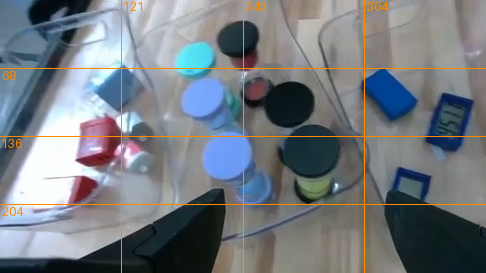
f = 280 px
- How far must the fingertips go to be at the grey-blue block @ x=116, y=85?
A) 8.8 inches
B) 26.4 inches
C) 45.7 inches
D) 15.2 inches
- D
